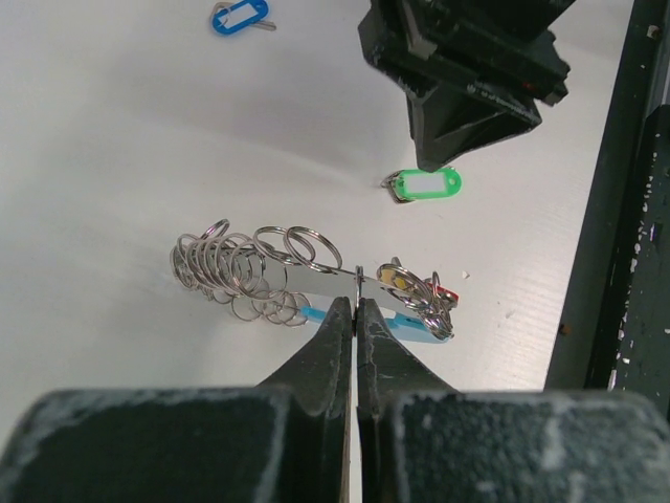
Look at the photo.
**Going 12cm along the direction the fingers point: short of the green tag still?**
Yes.

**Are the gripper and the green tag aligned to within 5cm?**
No.

